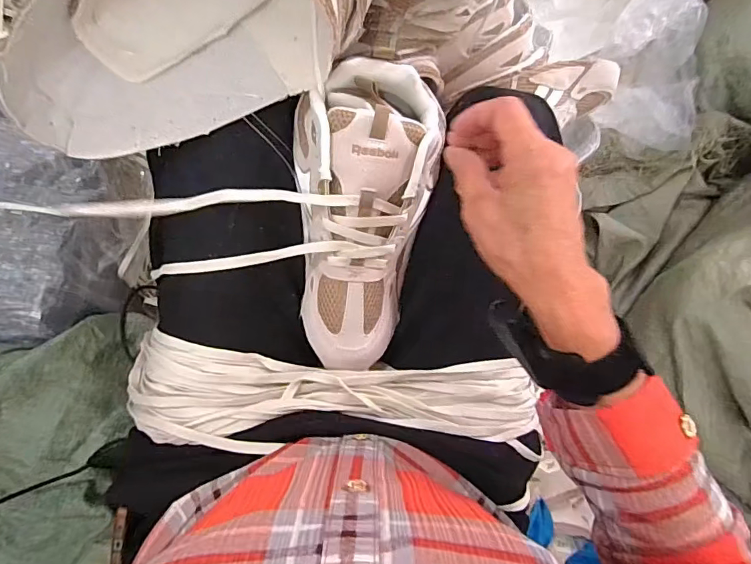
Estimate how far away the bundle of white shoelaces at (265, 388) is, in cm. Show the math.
Edges: (127, 385), (538, 419)
True span ~ 33.8 cm
Span in pixels = sqrt((538 - 127)**2 + (419 - 385)**2) = 412 px
Focal length ~ 480 px
Depth = focal length * true span / span in pixels = 480 * 33.8 / 412 = 39.4 cm
